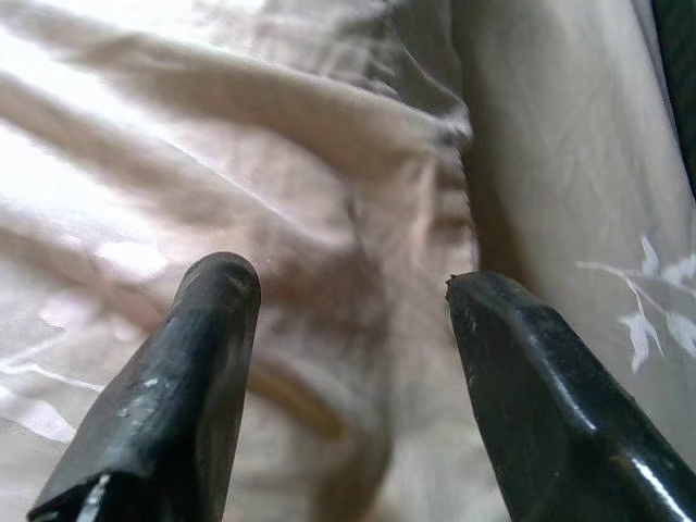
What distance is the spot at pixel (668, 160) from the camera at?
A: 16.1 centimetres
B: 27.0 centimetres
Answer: B: 27.0 centimetres
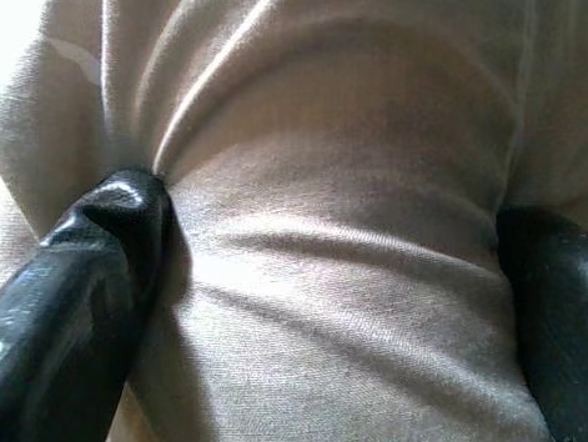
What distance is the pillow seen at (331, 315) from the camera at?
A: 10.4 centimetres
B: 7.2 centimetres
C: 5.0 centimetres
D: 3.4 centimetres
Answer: B: 7.2 centimetres
